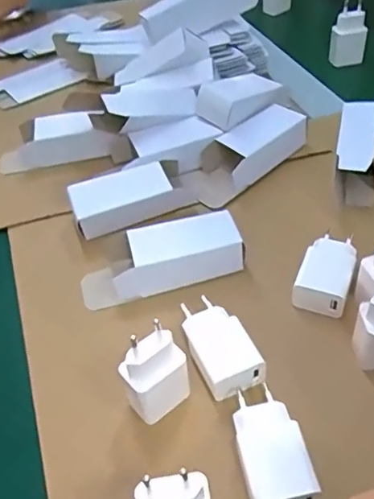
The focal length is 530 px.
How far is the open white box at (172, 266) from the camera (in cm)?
44.1
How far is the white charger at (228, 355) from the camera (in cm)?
38.6
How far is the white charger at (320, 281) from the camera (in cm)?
42.6
